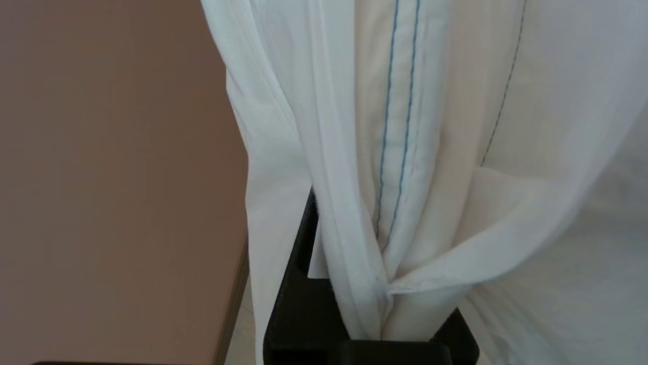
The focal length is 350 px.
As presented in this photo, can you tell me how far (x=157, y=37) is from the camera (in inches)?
36.21

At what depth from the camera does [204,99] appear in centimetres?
102.0

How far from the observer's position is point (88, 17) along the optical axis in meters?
0.81

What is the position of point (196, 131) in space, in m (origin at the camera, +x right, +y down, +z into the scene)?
(-0.373, -0.150, 1.015)

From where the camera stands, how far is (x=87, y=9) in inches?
31.85

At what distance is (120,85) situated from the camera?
87.7cm

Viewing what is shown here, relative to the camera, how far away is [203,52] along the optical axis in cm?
100.0

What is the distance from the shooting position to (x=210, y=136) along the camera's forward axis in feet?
3.43

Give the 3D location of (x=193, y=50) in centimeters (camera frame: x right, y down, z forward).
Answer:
(-36.8, -37.5, 98.6)

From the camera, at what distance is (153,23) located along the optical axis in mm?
908

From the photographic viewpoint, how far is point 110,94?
86.4cm
